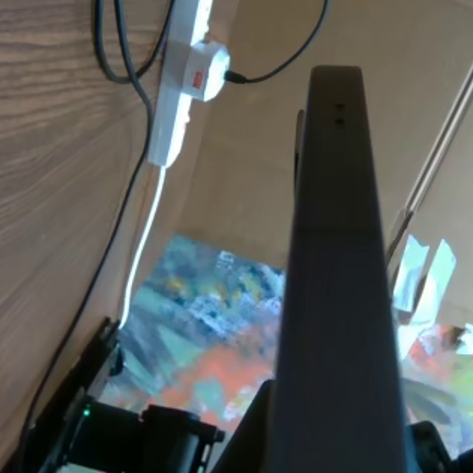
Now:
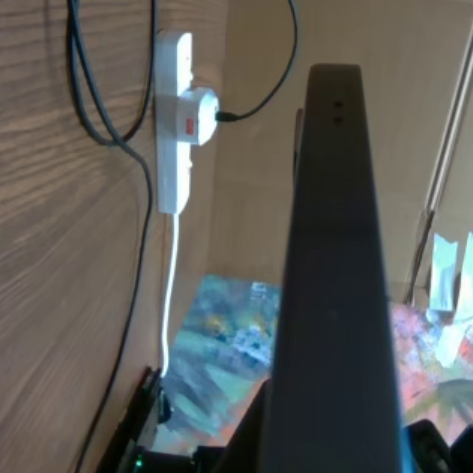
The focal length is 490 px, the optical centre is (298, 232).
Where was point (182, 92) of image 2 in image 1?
[195, 43]
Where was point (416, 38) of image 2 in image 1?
[430, 38]
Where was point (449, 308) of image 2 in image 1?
[409, 309]
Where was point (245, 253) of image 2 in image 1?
[219, 220]
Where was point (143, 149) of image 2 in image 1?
[149, 93]
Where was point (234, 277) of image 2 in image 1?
[204, 242]
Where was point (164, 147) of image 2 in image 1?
[166, 96]
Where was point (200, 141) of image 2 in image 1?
[205, 97]
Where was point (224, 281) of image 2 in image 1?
[193, 244]
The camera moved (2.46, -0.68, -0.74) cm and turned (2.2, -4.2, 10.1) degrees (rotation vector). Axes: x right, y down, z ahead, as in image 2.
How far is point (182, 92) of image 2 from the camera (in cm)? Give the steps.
In image 1: (195, 43)
Lens distortion: small
Without the rotation = (195, 43) rotated by (-2.2, 4.2, -10.1) degrees = (204, 84)
Shift in x = 204 − 182 = 22 px
Pixels from centre = 204 − 298 = -94 px
Depth = (focal length × move right − pixels from centre × move ahead) / shift = (490 × 2.46 − (-94) × (-0.74)) / 22 = (1205.4 − 69.56) / 22 = 1135.84 / 22 = 51.6 cm
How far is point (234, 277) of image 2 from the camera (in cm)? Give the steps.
In image 1: (204, 242)
Lens distortion: small
Without the rotation = (204, 242) rotated by (-2.2, 4.2, -10.1) degrees = (245, 274)
Shift in x = 245 − 234 = 11 px
Pixels from centre = 245 − 298 = -53 px
Depth = (focal length × move right − pixels from centre × move ahead) / shift = (490 × 2.46 − (-53) × (-0.74)) / 11 = (1205.4 − 39.22) / 11 = 1166.18 / 11 = 106.0 cm
